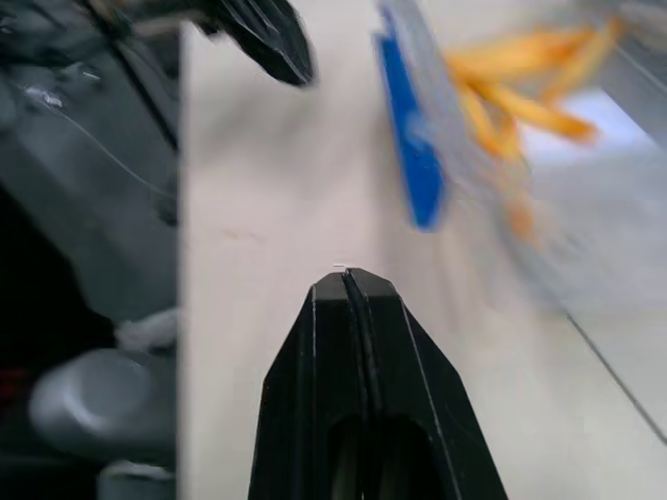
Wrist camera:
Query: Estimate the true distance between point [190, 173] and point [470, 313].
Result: 23.0 centimetres.
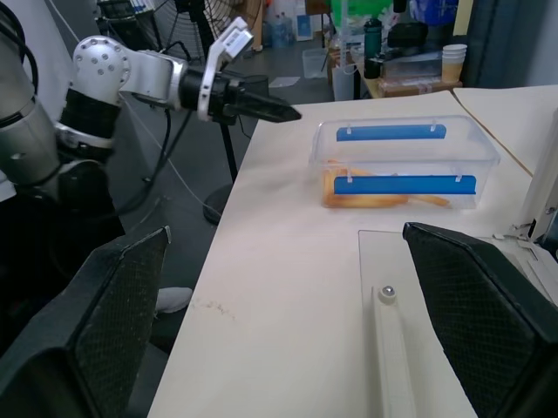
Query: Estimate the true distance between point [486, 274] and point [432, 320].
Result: 2.6 centimetres.
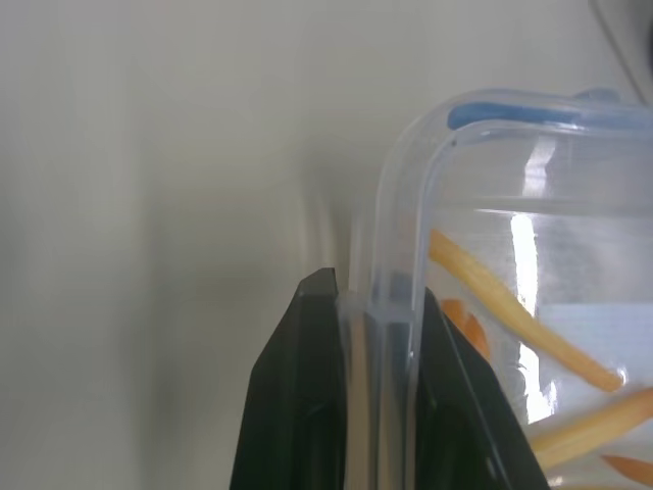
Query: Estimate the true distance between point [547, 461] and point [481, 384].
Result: 9.4 centimetres.
